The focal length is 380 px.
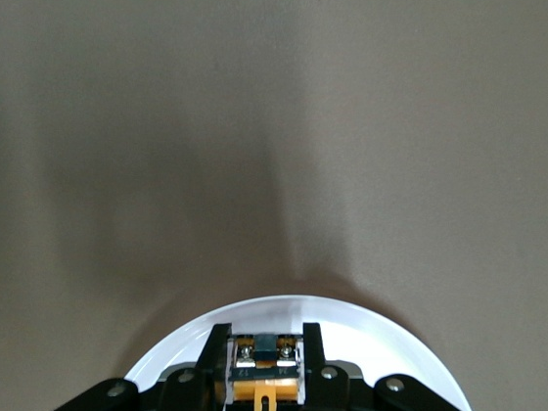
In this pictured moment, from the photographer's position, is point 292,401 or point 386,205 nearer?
point 292,401

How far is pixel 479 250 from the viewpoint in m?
0.188

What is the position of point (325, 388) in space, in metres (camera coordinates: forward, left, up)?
(0.109, -0.015, -0.053)

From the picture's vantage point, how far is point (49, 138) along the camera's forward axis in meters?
0.184

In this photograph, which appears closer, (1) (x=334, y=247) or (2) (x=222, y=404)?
(2) (x=222, y=404)

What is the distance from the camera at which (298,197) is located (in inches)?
7.32

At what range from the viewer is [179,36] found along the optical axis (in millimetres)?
185

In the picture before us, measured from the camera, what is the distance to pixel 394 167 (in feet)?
0.613

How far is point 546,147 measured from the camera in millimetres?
188

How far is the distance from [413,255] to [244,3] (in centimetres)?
15.0

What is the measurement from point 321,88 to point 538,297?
155 mm

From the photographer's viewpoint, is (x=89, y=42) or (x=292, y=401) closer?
(x=292, y=401)

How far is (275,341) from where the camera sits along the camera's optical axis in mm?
142

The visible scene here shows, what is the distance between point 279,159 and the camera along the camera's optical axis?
18.6 cm

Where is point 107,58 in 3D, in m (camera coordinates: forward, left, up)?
(0.184, 0.080, 0.071)

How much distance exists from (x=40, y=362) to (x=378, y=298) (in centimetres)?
16.6

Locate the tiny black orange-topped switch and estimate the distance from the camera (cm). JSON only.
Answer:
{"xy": [261, 386], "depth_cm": 13.5}

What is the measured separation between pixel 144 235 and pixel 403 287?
130mm
